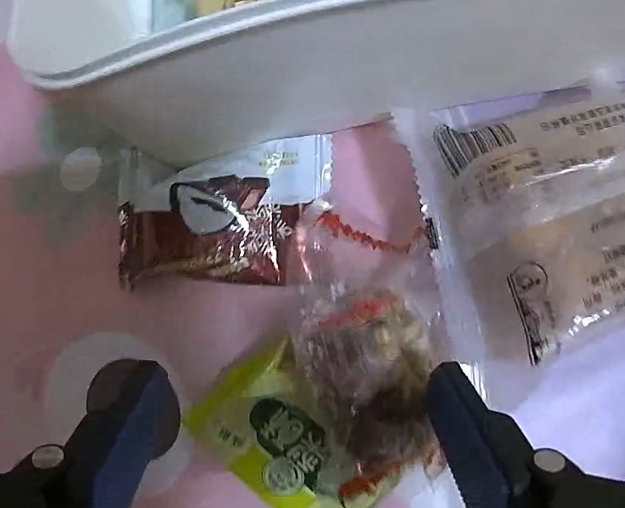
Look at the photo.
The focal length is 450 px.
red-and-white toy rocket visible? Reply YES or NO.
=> NO
Where along the depth axis is the white bin @ x=367, y=38, counting from the camera (millimeters)? Don't guess: give skip if it isn't shown.
=> 104
